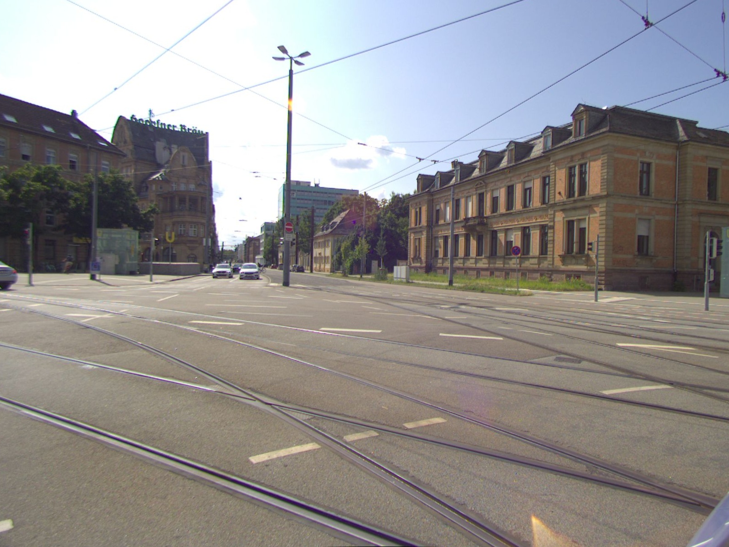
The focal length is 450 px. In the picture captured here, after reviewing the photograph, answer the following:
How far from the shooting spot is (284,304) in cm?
1553

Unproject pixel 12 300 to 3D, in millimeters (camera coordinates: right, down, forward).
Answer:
(-12142, 904, 16108)

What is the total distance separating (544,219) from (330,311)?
100 feet

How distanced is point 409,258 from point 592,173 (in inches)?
1342

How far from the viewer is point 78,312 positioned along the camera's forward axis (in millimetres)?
13010

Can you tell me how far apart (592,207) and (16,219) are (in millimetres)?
53816

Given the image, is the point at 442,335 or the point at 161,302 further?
the point at 161,302

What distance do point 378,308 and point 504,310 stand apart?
4.49m

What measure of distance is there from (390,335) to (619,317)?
8.55 m

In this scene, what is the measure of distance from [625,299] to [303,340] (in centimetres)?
2132

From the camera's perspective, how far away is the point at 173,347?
310 inches

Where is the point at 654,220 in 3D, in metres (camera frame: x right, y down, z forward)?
(21.47, -3.75, 32.55)

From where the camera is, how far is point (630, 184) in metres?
31.7

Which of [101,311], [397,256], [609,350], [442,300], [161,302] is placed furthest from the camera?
[397,256]

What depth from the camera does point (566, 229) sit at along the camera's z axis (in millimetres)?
35095

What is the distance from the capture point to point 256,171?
27698 mm

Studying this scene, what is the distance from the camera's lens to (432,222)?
59.4m

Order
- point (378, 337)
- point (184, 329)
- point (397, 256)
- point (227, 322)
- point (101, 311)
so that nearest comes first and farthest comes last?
point (378, 337), point (184, 329), point (227, 322), point (101, 311), point (397, 256)

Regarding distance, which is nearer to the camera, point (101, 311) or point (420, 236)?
point (101, 311)

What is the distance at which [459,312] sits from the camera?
14.6 meters

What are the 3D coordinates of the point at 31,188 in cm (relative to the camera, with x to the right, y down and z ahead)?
(-3218, -789, 4502)

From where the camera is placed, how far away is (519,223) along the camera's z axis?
4191 centimetres
